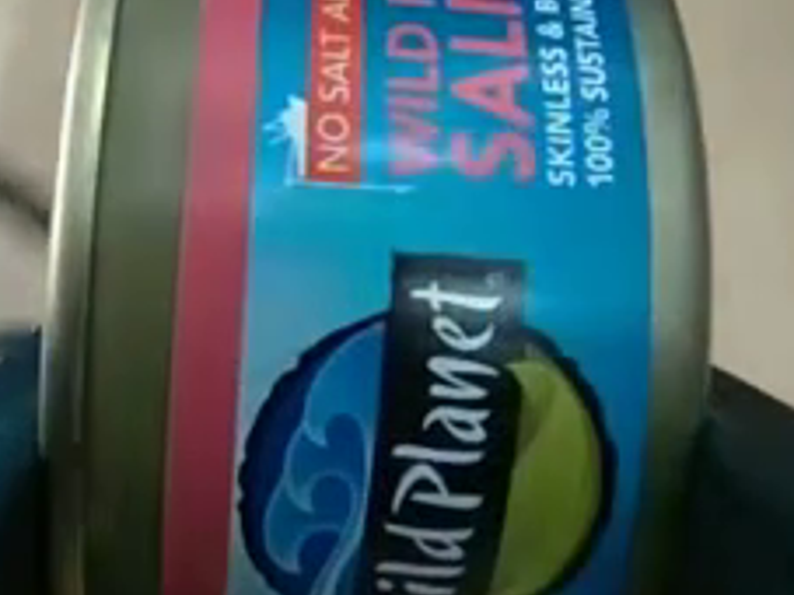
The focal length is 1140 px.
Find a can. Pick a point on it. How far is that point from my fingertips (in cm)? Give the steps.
Where the fingertips would meet: at (342, 354), depth ≈ 11.0 cm
Can: at (379, 351), depth ≈ 7.2 cm
Forward = object depth - fingertip depth = 7.2 - 11.0 = -3.8 cm
Right of the fingertips ≈ -0.1 cm
Down from the fingertips ≈ -0.7 cm
Distance = √(forward² + right² + down²) = √((-3.8)² + (-0.1)² + (-0.7)²) = 3.9 cm
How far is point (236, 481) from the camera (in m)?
0.073
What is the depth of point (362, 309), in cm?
7.2
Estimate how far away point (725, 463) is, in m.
0.073
